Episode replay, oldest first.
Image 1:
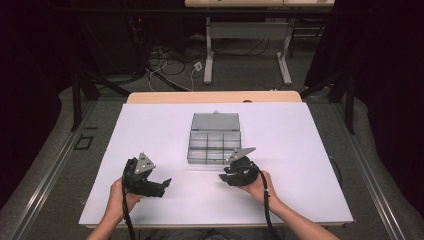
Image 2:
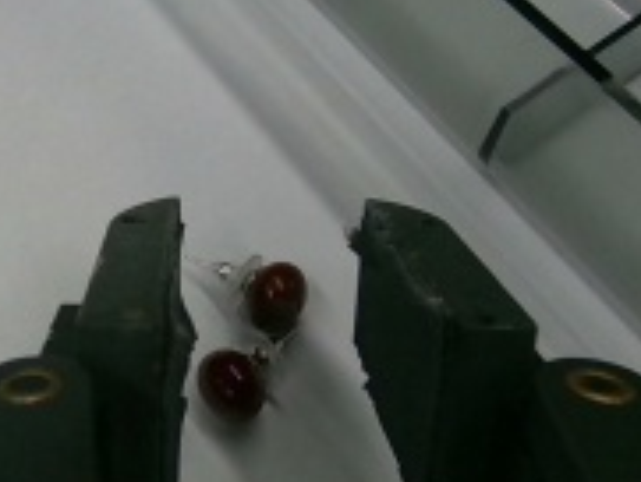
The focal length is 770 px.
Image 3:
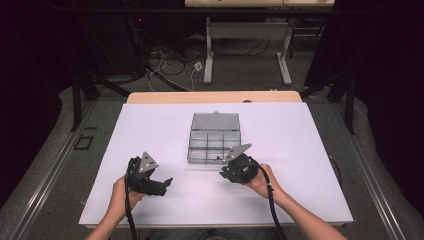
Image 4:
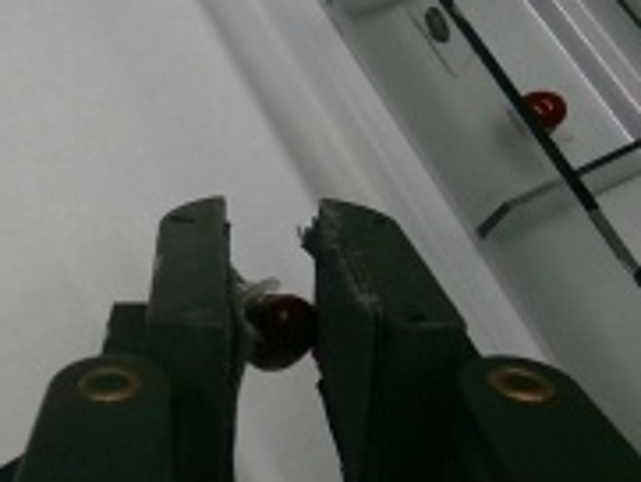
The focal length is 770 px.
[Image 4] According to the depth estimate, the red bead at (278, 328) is 98 millimeters from the camera.
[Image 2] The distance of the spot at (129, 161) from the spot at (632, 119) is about 83 millimeters.
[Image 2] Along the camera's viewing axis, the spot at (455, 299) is 75 millimeters out.
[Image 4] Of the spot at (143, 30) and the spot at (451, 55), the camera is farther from the spot at (143, 30).
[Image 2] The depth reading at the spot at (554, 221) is 133 millimeters.
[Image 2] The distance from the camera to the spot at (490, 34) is 107 millimeters.
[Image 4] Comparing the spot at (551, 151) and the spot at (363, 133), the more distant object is the spot at (363, 133).
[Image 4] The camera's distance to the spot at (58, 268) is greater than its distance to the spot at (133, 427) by 84 millimeters.
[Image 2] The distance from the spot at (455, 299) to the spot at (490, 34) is 47 millimeters.
